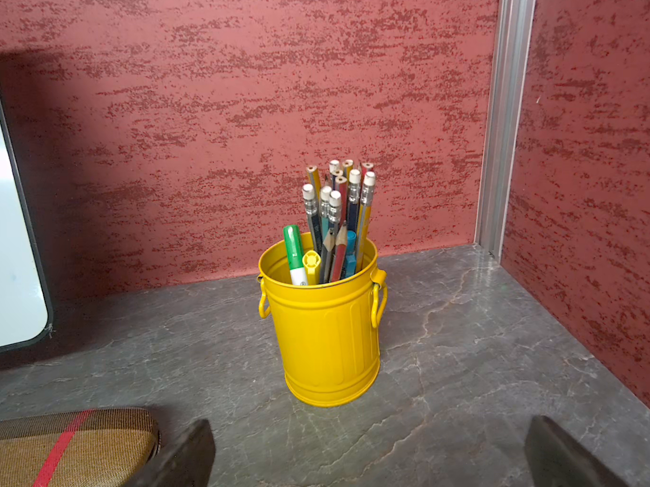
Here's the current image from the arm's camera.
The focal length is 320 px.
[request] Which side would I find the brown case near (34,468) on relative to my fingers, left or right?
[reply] Left.
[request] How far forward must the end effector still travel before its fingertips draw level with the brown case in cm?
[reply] 6.6 cm.
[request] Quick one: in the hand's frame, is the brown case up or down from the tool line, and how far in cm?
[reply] 12.1 cm down.
